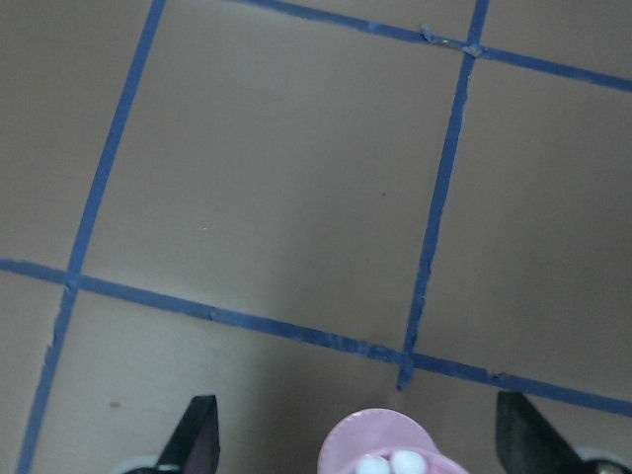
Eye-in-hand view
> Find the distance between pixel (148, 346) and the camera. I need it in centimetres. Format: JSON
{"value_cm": 32.1}
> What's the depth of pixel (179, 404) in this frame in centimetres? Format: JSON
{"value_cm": 31.5}
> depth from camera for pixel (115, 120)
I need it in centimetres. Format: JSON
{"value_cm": 34.6}
